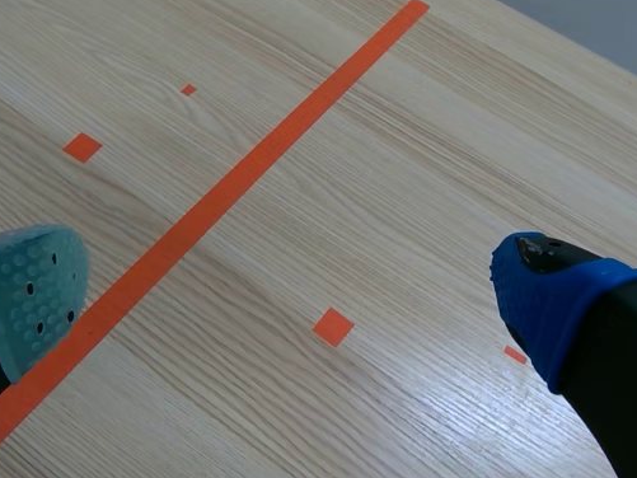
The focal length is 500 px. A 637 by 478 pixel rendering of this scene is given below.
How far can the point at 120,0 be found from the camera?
0.425m

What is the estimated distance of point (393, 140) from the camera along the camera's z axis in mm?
391

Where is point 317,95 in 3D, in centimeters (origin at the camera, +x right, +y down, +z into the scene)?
(-0.1, -11.6, 40.2)

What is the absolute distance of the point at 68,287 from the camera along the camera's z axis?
11.0 cm

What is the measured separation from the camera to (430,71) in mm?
433

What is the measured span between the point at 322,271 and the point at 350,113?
142 mm

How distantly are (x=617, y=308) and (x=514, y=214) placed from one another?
0.314 metres

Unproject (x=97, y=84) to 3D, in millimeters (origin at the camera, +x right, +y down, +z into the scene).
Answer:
(-168, -117, 379)

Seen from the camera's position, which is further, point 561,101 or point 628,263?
point 561,101

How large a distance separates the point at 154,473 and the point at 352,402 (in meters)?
0.114

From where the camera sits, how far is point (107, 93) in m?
0.376

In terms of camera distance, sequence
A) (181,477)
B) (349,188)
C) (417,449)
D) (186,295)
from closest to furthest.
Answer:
(181,477) < (417,449) < (186,295) < (349,188)

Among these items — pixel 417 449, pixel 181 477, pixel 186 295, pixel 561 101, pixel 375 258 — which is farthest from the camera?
pixel 561 101

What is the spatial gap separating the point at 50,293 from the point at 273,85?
0.327 m

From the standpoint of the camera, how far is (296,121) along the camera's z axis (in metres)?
0.387

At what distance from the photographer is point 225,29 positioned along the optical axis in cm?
42.5

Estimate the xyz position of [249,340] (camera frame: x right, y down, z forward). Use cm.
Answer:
(-4.1, 6.1, 30.2)

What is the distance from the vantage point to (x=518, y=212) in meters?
0.373

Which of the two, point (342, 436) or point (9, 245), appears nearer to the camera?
point (9, 245)

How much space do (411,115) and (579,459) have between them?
27.3 centimetres

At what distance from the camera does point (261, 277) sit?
0.322 m

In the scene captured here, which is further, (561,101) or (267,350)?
(561,101)

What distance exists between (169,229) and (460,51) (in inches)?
12.14
